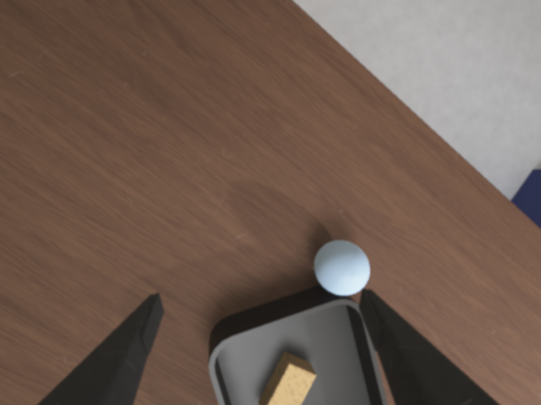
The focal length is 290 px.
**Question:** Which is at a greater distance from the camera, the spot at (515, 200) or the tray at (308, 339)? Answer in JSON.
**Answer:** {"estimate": "spot at (515, 200)"}

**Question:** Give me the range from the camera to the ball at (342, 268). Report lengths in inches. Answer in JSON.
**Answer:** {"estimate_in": 11}

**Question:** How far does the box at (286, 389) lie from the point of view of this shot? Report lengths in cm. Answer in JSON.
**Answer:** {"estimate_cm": 32}

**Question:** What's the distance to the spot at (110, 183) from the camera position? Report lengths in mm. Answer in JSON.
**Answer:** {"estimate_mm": 283}

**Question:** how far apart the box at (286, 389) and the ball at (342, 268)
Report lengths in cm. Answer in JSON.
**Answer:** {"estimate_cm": 15}

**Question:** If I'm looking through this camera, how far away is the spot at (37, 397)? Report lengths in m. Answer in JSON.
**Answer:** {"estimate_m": 0.29}

